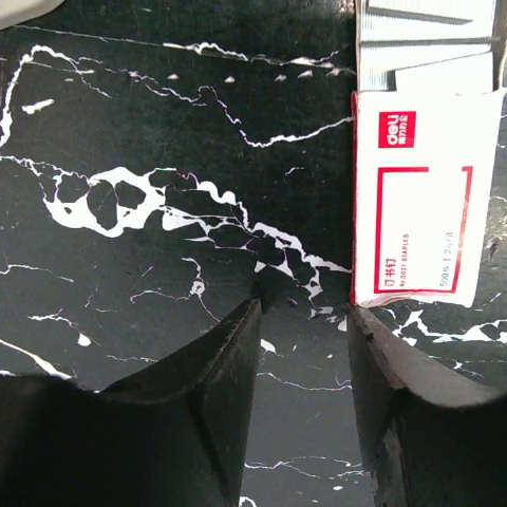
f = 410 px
The camera is separated from the box at (427,100) by 11.2 cm.
In this image, the box at (427,100) sits on the gripper's right.
